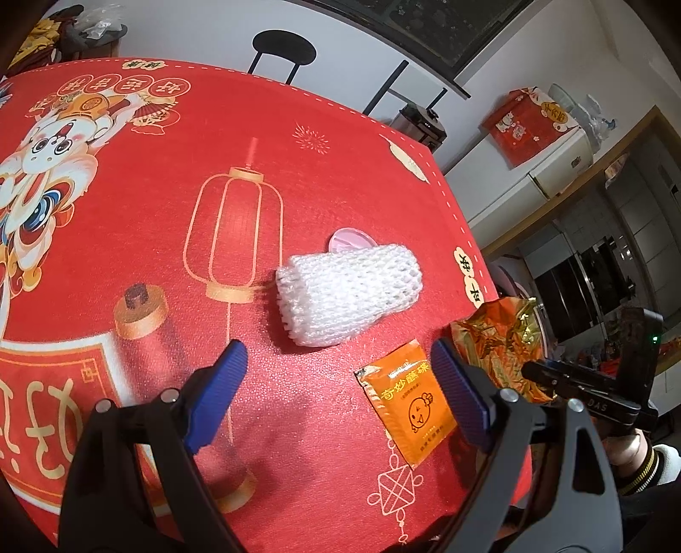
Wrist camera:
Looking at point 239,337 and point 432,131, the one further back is point 432,131.
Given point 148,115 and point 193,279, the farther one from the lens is point 148,115.
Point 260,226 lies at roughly 240 mm from the camera.
